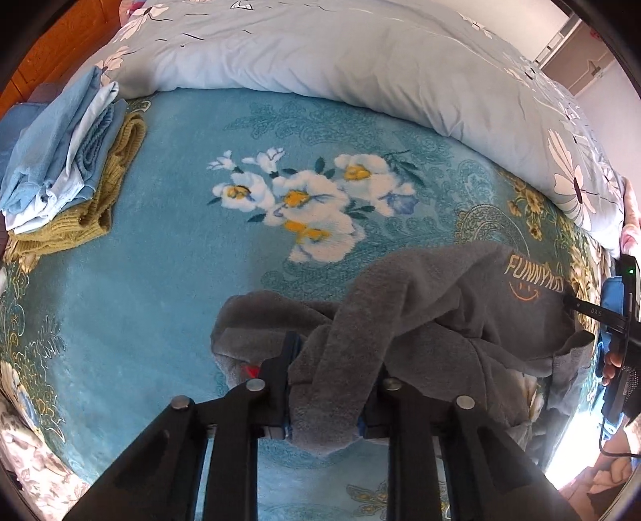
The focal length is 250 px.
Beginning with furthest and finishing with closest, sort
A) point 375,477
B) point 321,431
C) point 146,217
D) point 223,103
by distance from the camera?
point 223,103
point 146,217
point 375,477
point 321,431

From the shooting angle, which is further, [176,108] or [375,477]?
[176,108]

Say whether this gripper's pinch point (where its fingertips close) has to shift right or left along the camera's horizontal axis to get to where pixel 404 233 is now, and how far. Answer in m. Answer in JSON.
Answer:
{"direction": "right", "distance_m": 0.092}

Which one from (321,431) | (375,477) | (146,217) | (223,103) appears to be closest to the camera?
(321,431)

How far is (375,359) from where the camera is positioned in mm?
84

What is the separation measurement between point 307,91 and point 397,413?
352 millimetres

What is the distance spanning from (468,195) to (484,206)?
29mm

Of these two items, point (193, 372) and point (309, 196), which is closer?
point (193, 372)

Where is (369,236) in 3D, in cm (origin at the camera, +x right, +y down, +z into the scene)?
(5.2, -4.0, 24.6)

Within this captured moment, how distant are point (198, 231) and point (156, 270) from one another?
0.063 metres

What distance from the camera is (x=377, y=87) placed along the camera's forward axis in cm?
24.3

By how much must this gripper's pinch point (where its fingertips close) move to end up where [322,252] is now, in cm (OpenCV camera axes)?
(0.4, -5.7, 11.0)

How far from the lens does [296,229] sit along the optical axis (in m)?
0.243

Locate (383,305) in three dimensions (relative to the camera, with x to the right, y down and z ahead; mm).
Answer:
(25, 12, 95)

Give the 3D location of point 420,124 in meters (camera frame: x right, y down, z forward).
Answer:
(0.140, -0.210, 0.274)

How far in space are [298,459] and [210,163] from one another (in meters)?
0.338

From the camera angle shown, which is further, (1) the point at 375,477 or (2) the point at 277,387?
(1) the point at 375,477

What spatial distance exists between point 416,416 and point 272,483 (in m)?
0.227

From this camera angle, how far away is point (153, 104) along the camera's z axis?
258mm

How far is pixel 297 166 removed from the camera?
10.09 inches

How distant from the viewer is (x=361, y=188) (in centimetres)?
25.6

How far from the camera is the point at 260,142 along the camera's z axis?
25.9cm

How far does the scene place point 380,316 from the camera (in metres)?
0.092

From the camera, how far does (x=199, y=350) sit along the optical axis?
0.211 metres

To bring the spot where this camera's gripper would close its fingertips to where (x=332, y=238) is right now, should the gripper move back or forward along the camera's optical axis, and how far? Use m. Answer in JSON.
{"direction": "forward", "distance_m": 0.113}

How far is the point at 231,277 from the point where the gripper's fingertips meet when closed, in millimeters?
134

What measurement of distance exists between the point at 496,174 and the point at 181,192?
1.425 feet
